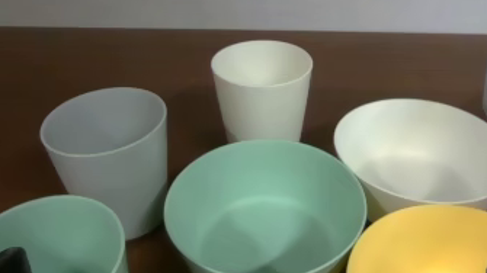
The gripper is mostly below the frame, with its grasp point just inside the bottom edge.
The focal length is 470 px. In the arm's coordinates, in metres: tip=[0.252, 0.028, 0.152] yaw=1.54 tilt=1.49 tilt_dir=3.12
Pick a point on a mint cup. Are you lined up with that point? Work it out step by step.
Mint cup: pixel (48, 263)
Where the gripper would land if it went straight down: below the picture
Gap right in the picture: about -0.115 m
Gap up in the picture: about 0.101 m
Picture right, in the arm's axes = (cos(yaw), sin(yaw)) = (cos(1.54), sin(1.54)) = (0.031, 1.000)
Picture up, in the arm's axes = (-sin(yaw), cos(yaw)) = (-1.000, 0.031)
Move = gap right * picture right + gap up * picture up = -0.115 * (0.031, 1.000) + 0.101 * (-1.000, 0.031) = (-0.105, -0.112) m
Target = tip + move = (0.252, 0.028) + (-0.105, -0.112) = (0.147, -0.084) m
Distance to move = sqrt((-0.105)^2 + (-0.112)^2) = 0.154 m
Lined up (within 0.02 m)? 0.154 >= 0.02, so no
